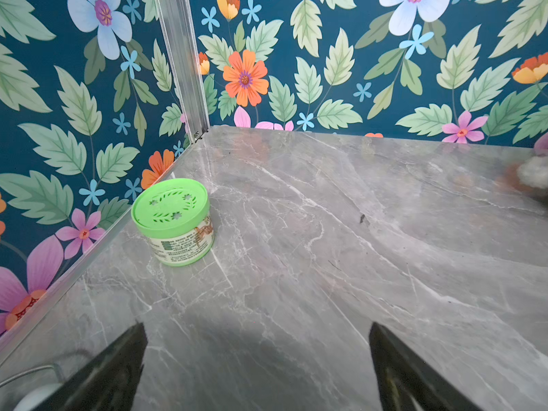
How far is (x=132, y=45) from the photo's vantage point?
0.314 meters

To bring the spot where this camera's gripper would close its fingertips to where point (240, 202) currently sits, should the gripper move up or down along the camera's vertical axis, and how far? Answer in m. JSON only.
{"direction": "up", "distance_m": 0.054}

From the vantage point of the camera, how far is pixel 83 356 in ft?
0.540

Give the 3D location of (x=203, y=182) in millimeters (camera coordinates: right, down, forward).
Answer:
(-102, -30, 324)

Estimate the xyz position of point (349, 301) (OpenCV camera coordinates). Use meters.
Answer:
(0.063, 0.076, 0.197)

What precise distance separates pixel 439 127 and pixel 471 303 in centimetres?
30.1

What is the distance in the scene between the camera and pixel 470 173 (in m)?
0.331

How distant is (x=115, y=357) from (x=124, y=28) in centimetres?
38.1

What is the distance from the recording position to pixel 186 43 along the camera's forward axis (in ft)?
1.303

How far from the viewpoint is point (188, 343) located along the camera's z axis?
172mm

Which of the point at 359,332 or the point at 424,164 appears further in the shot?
the point at 424,164

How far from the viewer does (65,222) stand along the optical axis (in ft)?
0.851

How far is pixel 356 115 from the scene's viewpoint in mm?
418

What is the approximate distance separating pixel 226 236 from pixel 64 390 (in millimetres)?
193

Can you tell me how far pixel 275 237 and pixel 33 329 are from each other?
0.735 feet

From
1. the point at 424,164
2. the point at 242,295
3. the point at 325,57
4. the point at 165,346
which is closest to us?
the point at 165,346

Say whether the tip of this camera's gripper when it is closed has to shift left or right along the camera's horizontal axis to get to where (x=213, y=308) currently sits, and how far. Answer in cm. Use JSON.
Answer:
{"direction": "left", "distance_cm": 4.6}

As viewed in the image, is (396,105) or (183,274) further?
(396,105)

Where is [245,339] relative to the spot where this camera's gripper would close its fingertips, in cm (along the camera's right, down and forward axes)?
(-1.7, 4.6, 8.0)

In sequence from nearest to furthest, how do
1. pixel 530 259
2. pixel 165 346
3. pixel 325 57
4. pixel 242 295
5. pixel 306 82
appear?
1. pixel 165 346
2. pixel 242 295
3. pixel 530 259
4. pixel 325 57
5. pixel 306 82

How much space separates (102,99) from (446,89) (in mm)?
494

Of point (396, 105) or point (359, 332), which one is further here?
point (396, 105)

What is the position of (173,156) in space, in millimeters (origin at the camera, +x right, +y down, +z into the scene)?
(-189, -85, 419)

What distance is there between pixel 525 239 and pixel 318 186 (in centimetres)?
21.2

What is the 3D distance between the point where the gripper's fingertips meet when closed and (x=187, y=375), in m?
0.103

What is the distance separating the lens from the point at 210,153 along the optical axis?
383 millimetres

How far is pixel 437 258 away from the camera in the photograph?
0.748ft
